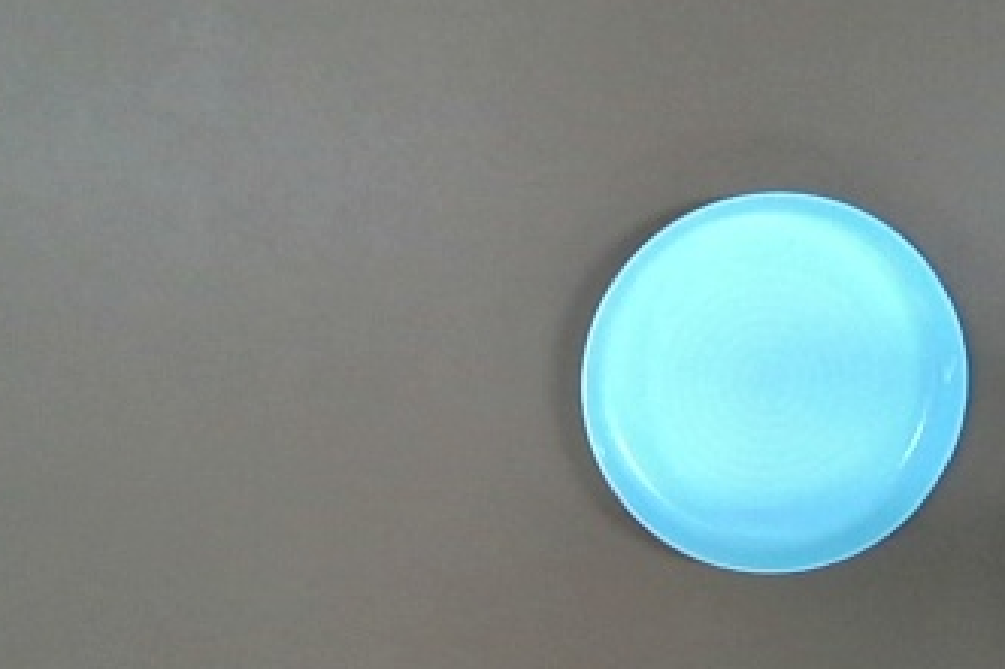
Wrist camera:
Do you know how wide the light blue plate located at (776, 361) is, in millimetres? Leave out the unit.
185

